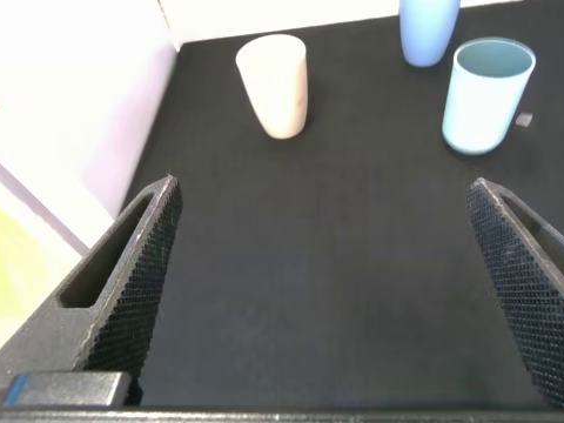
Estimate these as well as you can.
In this photo, of the spot at column 172, row 396 and the spot at column 210, row 158, the one closer to the camera is the spot at column 172, row 396.
Straight-line distance, the spot at column 172, row 396 to the spot at column 539, row 141: 450 millimetres.
Judging by eye, the spot at column 100, row 180 is 441 millimetres from the camera.
Looking at the spot at column 175, row 107 and the spot at column 62, row 337, the one further back is the spot at column 175, row 107.
The distance from the camera to the spot at column 531, row 82 is 469 millimetres.
Looking through the camera, the spot at column 539, row 141 is about 409 millimetres away.
The spot at column 62, row 337 and the spot at column 175, row 107 sit about 553 millimetres from each other.
